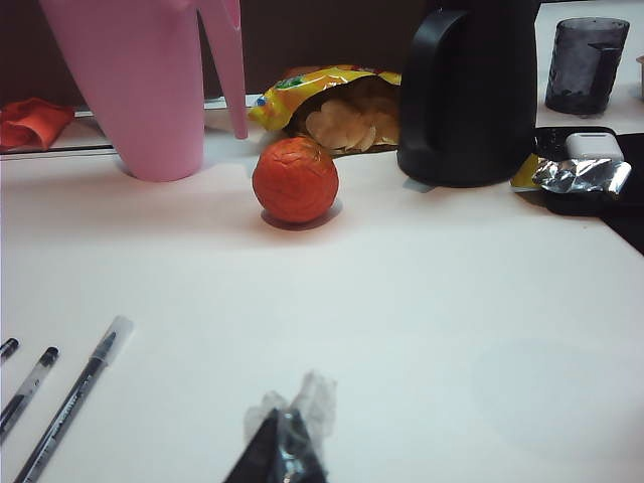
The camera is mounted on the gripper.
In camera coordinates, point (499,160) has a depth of 42.9 cm.
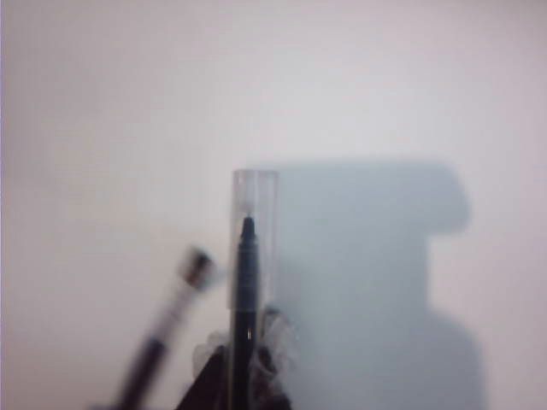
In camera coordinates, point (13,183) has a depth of 16.7 cm.
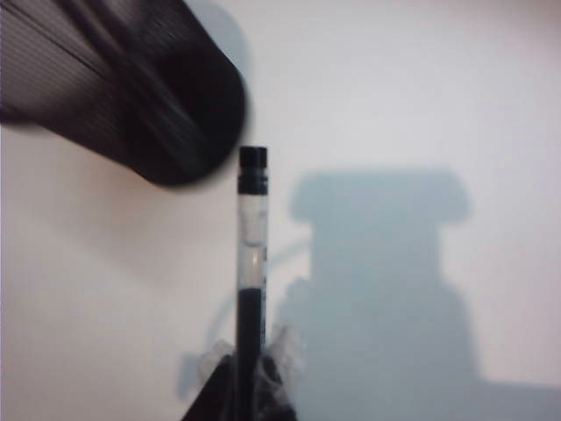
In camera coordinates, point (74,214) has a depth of 23.6 cm.
